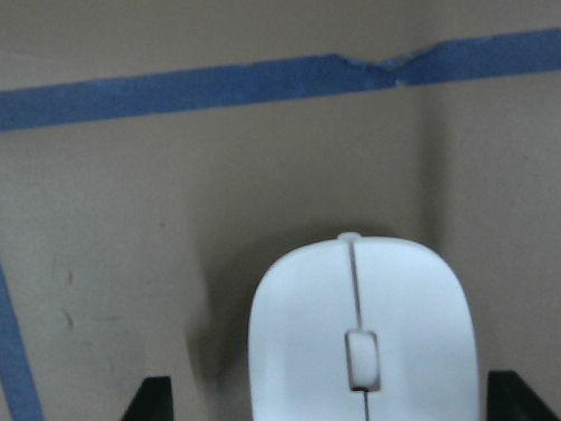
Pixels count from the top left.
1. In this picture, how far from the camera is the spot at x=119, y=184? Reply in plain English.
Looks like 13.9 centimetres.
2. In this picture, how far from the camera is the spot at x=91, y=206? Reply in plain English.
Looks like 14.1 centimetres.
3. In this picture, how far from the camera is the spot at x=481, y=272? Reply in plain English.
Looks like 14.3 centimetres.
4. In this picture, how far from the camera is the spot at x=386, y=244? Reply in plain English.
Looks like 12.7 centimetres.
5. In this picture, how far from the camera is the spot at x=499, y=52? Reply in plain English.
Looks like 12.5 centimetres.
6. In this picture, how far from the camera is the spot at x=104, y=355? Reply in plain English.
Looks like 15.5 centimetres.
